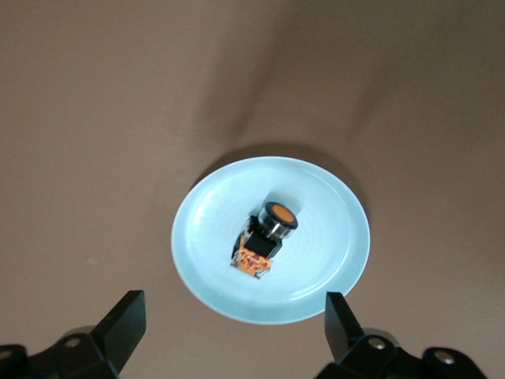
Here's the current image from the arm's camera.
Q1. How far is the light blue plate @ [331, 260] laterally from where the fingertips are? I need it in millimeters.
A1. It's 87 millimeters to the right.

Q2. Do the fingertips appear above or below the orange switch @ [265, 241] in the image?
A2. The fingertips appear below the orange switch @ [265, 241] in the image.

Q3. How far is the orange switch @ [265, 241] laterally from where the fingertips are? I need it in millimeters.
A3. It's 19 millimeters to the right.

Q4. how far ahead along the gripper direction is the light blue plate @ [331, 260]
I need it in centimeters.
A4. Estimated 14 centimeters.

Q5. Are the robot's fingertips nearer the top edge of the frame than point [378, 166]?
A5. No.

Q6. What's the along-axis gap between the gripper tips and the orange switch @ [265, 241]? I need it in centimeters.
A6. Roughly 10 centimeters.

